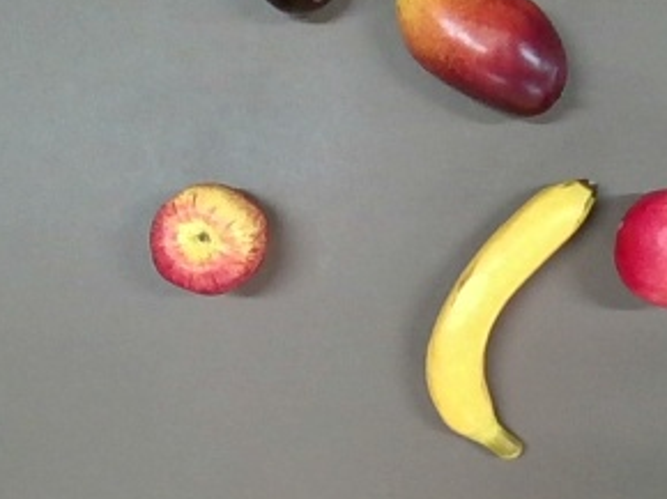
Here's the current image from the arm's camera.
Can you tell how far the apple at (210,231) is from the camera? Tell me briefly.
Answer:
The range from the camera to the apple at (210,231) is 55.7 cm.
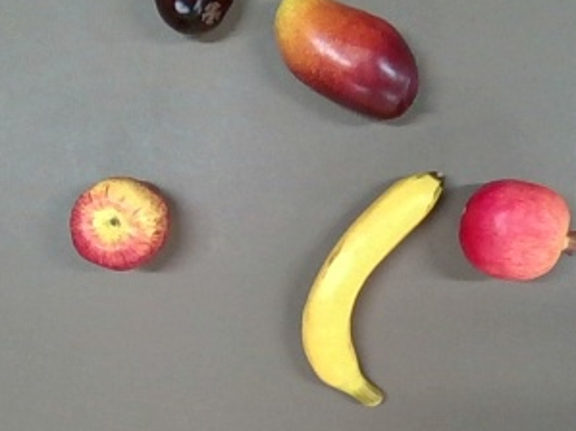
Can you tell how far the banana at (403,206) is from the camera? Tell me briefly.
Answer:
The range from the camera to the banana at (403,206) is 56.3 cm.
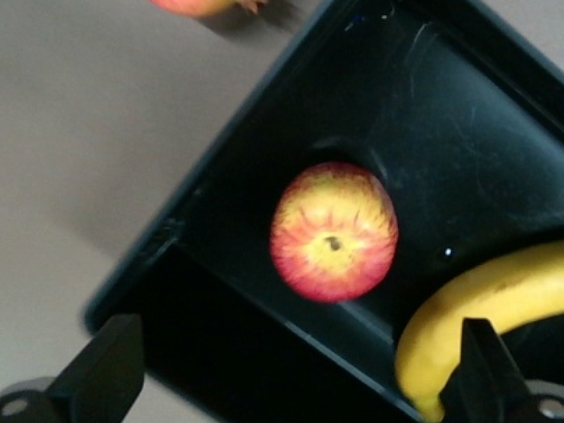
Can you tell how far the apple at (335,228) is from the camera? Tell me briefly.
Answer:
The range from the camera to the apple at (335,228) is 28.4 cm.
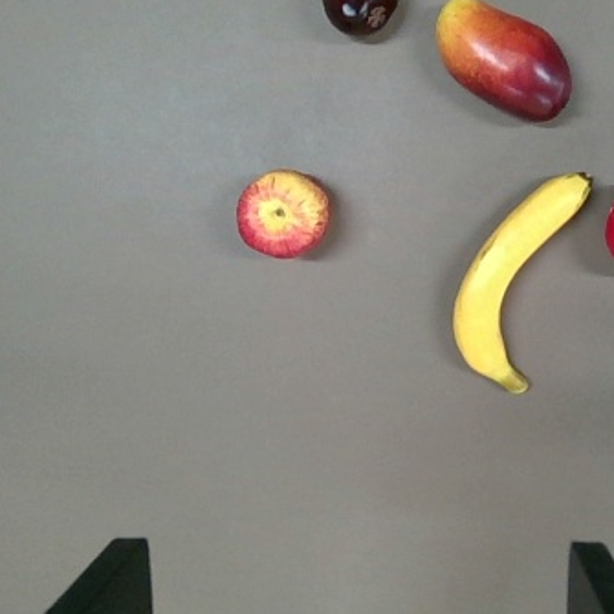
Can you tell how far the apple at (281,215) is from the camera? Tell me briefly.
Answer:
The range from the camera to the apple at (281,215) is 55.9 cm.
